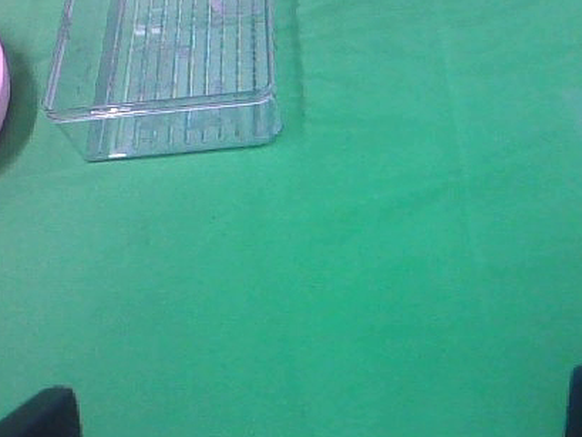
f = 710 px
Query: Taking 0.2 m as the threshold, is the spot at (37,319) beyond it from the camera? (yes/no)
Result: yes
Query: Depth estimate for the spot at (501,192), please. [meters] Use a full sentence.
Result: In this image, the depth of the spot at (501,192) is roughly 0.402 m.
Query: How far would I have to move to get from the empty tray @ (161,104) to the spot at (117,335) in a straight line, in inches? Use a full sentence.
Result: Measured point to point, the empty tray @ (161,104) and the spot at (117,335) are 5.2 in apart.
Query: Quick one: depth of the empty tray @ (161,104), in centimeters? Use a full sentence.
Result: The estimated depth of the empty tray @ (161,104) from the camera is 40.9 cm.
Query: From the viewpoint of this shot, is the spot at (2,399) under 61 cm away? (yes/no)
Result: yes
